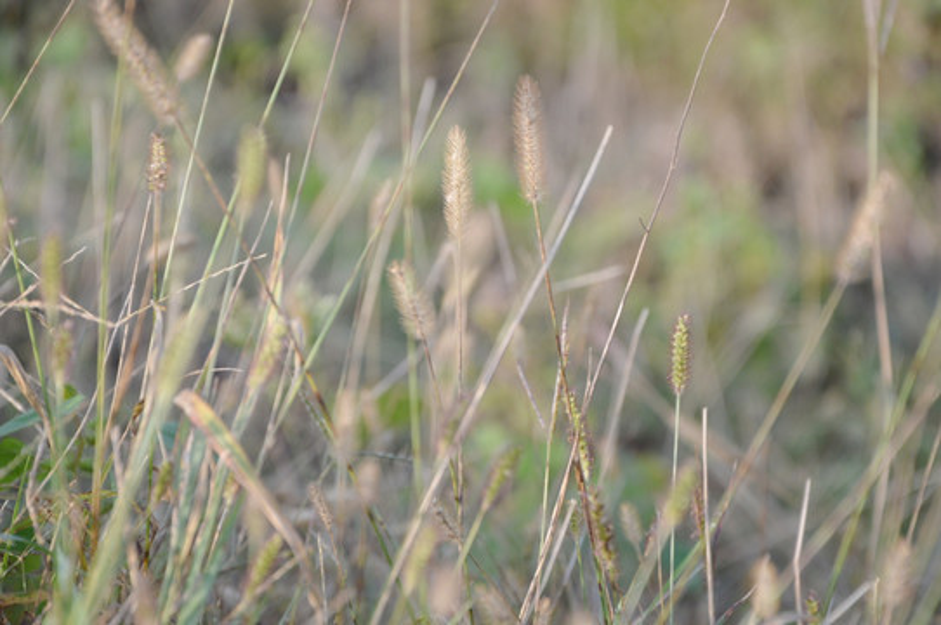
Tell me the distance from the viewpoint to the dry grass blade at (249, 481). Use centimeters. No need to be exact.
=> 67 cm.
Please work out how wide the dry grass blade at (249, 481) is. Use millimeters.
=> 7 mm.
